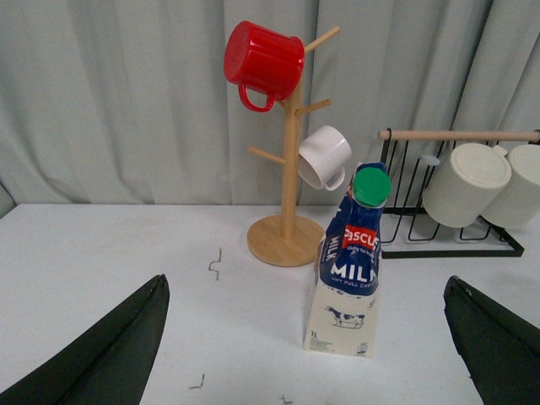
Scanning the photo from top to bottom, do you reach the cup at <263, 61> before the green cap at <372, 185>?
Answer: Yes.
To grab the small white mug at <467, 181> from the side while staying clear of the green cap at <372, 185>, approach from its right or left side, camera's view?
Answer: Right.
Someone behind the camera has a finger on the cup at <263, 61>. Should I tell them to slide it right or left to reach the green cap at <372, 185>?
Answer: Right.
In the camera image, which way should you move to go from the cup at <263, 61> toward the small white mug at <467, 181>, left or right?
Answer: Right.
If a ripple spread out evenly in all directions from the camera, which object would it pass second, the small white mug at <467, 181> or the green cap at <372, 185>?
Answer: The small white mug.
